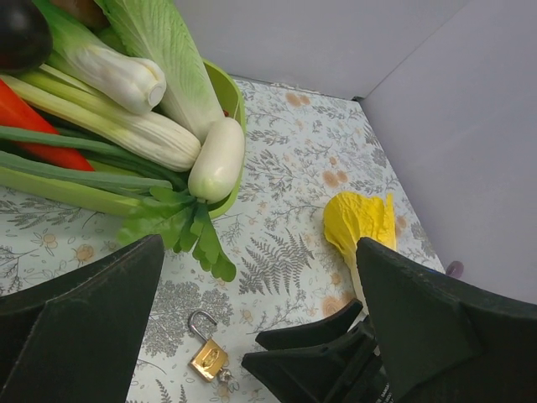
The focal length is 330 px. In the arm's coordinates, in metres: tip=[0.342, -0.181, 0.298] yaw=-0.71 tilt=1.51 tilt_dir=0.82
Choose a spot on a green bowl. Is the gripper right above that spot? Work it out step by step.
Green bowl: at (71, 193)
Going straight down, the gripper lands at: (121, 350)
Gap right in the image: about -0.093 m
Gap up in the image: about 0.123 m
Image right, in the arm's axes = (cos(yaw), sin(yaw)) = (cos(-0.71), sin(-0.71)) = (0.758, -0.652)
Image up, in the arm's axes = (-sin(yaw), cos(yaw)) = (0.652, 0.758)
Move = gap right * image right + gap up * image up = -0.093 * (0.758, -0.652) + 0.123 * (0.652, 0.758) = (0.010, 0.154) m
New position = tip + move = (0.342, -0.181) + (0.010, 0.154) = (0.352, -0.027) m
Length of the move = sqrt(0.010^2 + 0.154^2) = 0.154 m
Lined up (within 0.02 m)? 0.154 >= 0.02, so no
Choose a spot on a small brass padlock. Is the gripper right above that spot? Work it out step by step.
Small brass padlock: at (210, 360)
Going straight down, the gripper lands at: (121, 350)
Gap right in the image: about 0.096 m
Gap up in the image: about 0.000 m
Image right, in the arm's axes = (cos(yaw), sin(yaw)) = (cos(-0.71), sin(-0.71)) = (0.758, -0.652)
Image up, in the arm's axes = (-sin(yaw), cos(yaw)) = (0.652, 0.758)
Move = gap right * image right + gap up * image up = 0.096 * (0.758, -0.652) + 0.000 * (0.652, 0.758) = (0.073, -0.063) m
New position = tip + move = (0.342, -0.181) + (0.073, -0.063) = (0.415, -0.244) m
Length of the move = sqrt(0.073^2 + (-0.063)^2) = 0.096 m
Lined up (within 0.02 m)? 0.096 >= 0.02, so no
